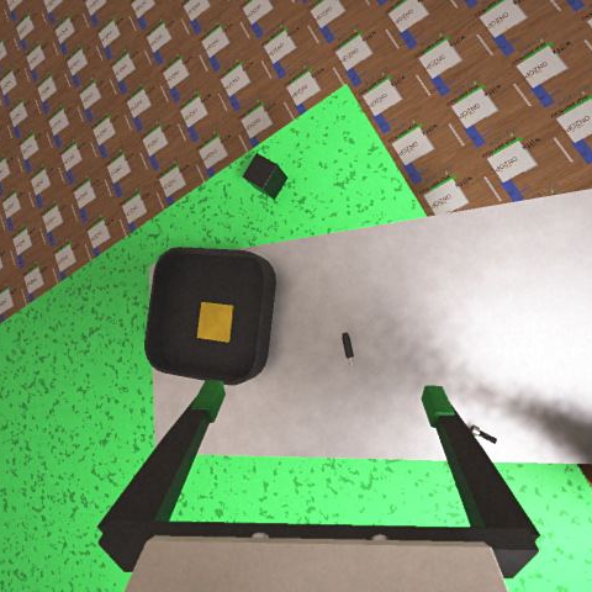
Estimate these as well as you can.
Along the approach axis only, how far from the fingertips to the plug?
That'd be 8.0 in.

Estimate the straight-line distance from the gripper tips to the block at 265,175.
Looks like 14.1 in.

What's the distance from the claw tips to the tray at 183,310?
Distance is 16.1 in.

